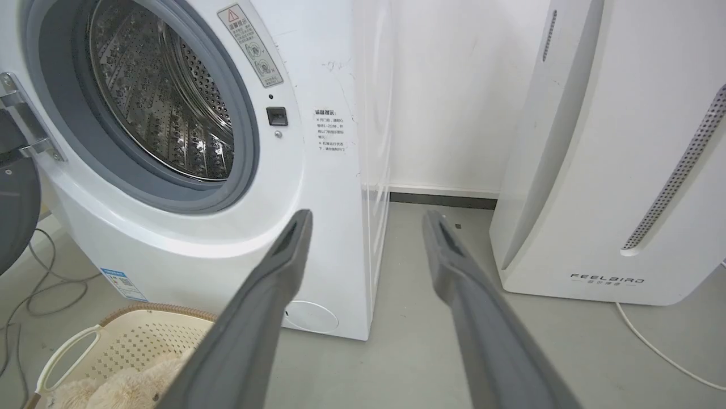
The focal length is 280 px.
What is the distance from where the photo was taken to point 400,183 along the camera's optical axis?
94.6 centimetres

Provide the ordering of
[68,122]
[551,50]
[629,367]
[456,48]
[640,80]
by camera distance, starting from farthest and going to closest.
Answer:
[456,48]
[629,367]
[551,50]
[68,122]
[640,80]

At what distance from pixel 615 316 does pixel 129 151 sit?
1.05m

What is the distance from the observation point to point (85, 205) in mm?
474

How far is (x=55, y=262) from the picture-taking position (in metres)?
0.82

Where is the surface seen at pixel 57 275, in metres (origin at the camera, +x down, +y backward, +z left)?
(0.215, -0.777, 0.900)

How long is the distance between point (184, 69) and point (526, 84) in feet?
2.72

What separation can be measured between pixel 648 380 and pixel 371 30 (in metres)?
0.77

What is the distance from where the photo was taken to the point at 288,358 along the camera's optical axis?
1.872ft

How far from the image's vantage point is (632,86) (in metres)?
0.35

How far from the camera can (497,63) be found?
0.68m

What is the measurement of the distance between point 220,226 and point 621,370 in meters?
0.79

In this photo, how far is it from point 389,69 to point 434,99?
21.7cm

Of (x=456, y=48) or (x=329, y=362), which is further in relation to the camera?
(x=456, y=48)

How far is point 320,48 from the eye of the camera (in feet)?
0.84

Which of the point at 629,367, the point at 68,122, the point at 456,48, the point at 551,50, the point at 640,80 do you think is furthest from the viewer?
the point at 456,48

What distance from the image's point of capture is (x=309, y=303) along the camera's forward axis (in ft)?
1.69

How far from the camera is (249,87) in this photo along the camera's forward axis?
1.024 feet

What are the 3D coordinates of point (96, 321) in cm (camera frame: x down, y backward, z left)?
(28.9, -65.0, 64.7)

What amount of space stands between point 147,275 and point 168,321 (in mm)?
121

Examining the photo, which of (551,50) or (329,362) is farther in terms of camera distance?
(329,362)

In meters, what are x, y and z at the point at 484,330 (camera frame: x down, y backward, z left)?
(0.031, -0.068, -0.030)
